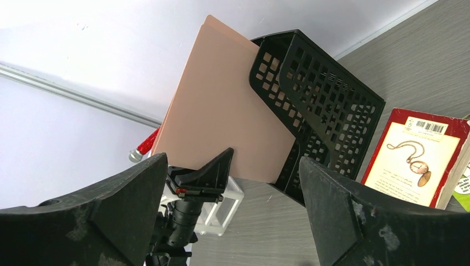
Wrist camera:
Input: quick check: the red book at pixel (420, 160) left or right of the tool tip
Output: right
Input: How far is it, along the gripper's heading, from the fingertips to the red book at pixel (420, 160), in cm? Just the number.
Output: 12.4
